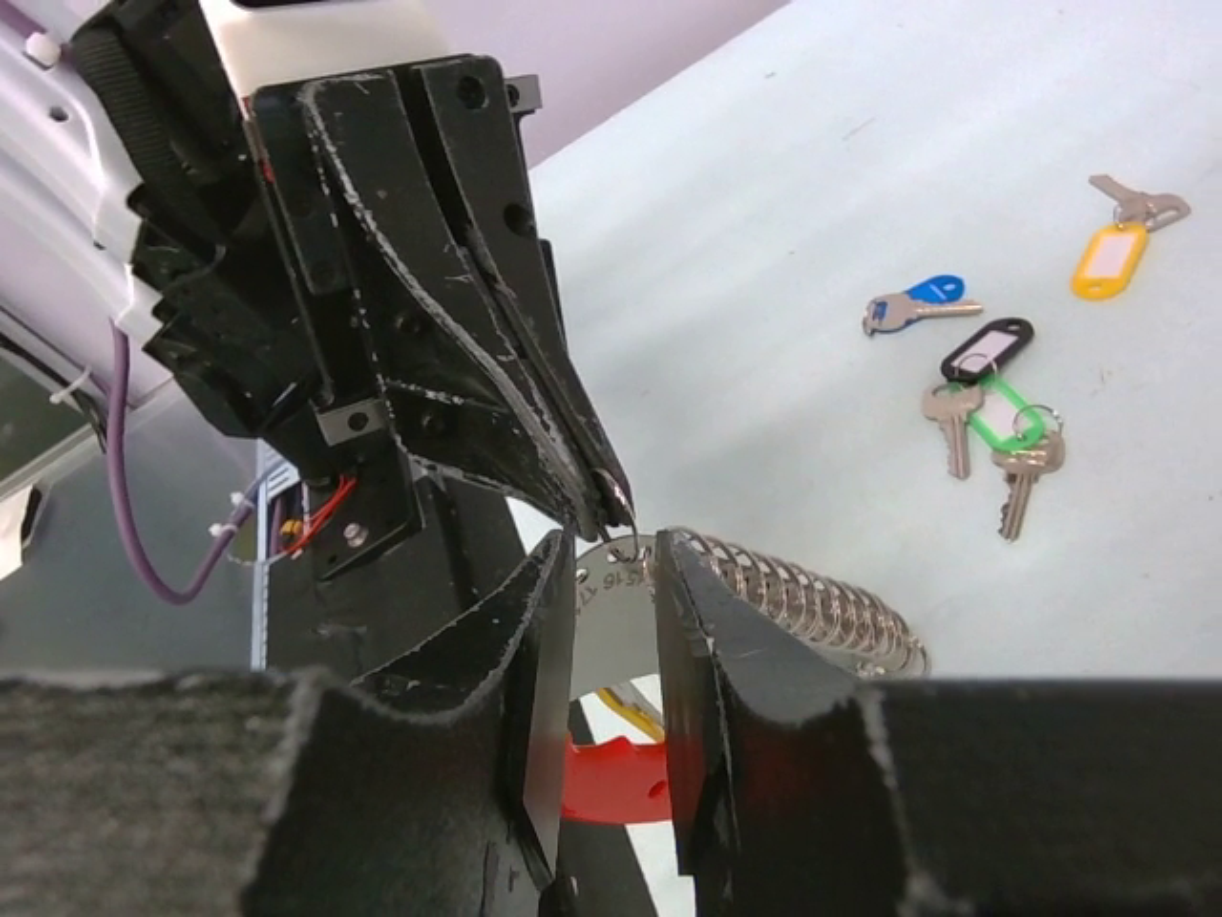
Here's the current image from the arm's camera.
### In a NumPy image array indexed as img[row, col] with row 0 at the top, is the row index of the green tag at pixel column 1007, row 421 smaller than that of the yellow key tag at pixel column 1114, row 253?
No

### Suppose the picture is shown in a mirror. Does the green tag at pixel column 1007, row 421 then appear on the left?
Yes

